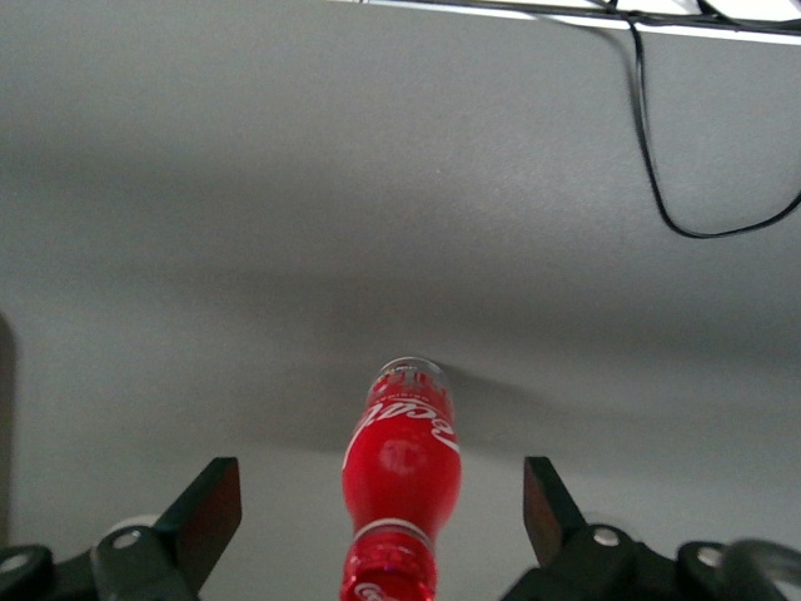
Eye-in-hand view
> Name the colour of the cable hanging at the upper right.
black
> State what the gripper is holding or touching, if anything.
nothing
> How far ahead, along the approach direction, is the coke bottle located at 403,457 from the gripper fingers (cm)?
2.4
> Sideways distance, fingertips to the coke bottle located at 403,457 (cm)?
0.9 right
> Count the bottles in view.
one
